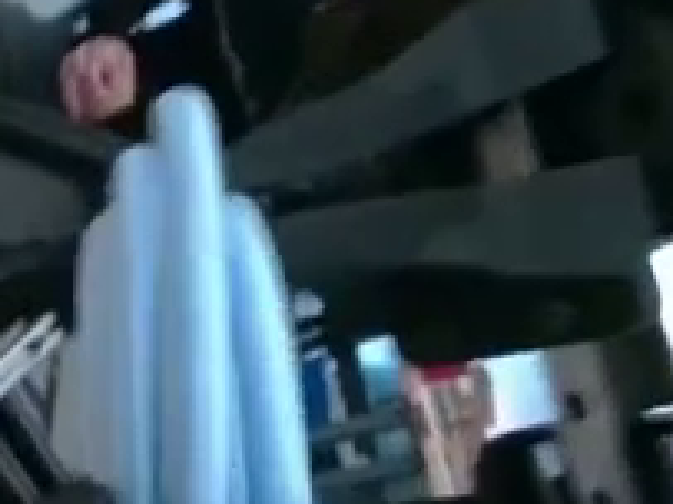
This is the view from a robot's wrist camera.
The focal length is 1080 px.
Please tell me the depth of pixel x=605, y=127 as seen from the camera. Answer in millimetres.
208

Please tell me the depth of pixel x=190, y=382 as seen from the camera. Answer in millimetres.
104

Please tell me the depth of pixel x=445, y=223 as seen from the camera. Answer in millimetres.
188

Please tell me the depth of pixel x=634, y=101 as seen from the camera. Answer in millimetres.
209

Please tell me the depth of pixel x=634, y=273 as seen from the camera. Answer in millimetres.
199

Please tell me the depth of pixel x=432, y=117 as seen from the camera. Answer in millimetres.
190

